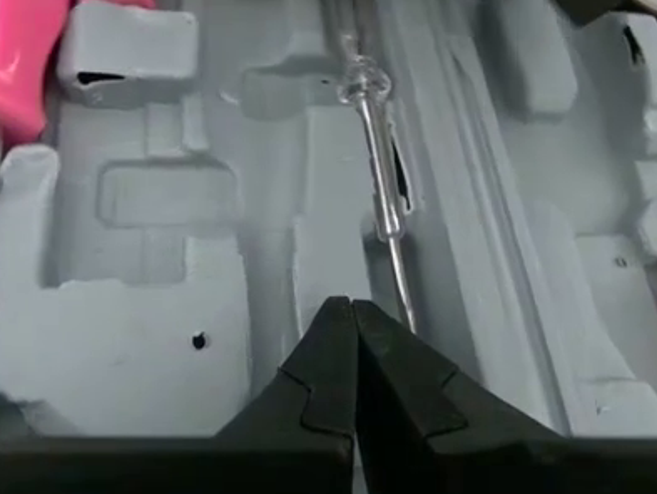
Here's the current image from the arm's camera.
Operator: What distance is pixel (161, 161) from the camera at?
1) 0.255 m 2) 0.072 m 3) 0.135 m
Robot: 3
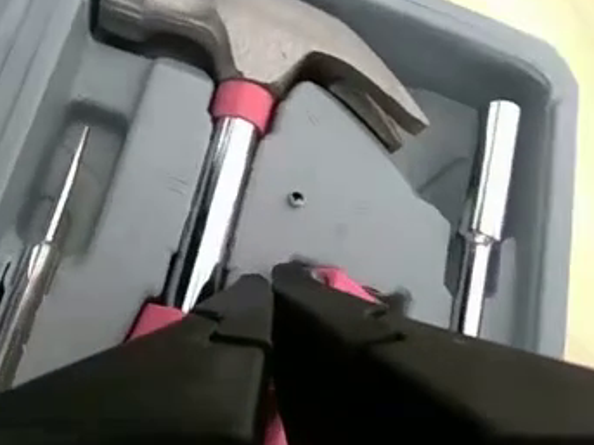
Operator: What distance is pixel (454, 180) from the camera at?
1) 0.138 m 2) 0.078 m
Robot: 1
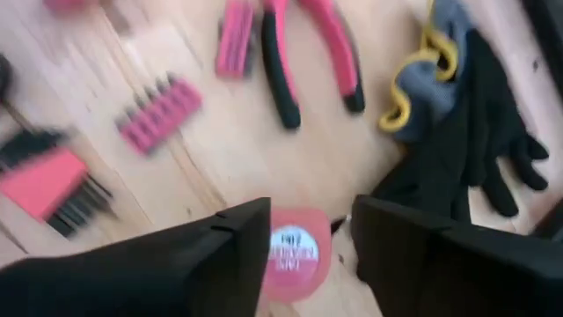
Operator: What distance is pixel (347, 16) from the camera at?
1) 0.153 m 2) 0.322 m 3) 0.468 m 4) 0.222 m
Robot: 4
